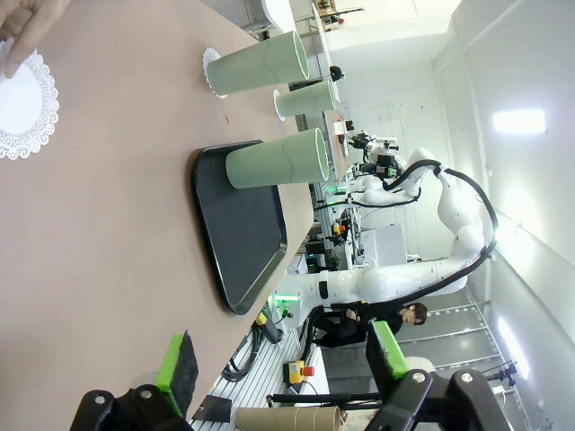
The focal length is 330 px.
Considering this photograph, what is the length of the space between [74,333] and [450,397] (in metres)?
0.27

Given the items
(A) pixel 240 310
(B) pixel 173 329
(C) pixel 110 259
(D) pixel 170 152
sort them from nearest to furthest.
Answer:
1. (C) pixel 110 259
2. (B) pixel 173 329
3. (D) pixel 170 152
4. (A) pixel 240 310

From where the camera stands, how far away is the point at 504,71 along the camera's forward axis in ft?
7.94

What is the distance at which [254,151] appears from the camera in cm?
51.1

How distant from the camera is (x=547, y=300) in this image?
222.6cm

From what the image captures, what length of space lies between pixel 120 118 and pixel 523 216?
11.462 feet

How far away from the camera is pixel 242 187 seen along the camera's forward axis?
1.784 feet

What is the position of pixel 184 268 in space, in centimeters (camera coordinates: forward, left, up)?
(38.8, 12.6, -6.1)

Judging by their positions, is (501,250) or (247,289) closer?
(247,289)

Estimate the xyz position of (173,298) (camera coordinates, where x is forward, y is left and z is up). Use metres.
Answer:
(0.357, 0.131, -0.093)

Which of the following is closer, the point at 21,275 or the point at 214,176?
the point at 21,275

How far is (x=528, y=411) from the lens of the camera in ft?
6.99

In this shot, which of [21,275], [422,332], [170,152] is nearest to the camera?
[21,275]

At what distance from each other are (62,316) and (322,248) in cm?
240.0

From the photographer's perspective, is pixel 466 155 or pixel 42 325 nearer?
pixel 42 325

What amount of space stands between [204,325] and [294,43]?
0.43m

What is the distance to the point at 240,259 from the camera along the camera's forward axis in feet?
1.77

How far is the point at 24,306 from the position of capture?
17.7 centimetres

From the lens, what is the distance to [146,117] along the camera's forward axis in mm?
348

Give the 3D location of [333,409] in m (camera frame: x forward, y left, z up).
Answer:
(0.654, -0.109, -0.436)

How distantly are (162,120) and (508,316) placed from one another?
13.640 ft

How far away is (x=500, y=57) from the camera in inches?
94.08

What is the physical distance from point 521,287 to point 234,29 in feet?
11.86
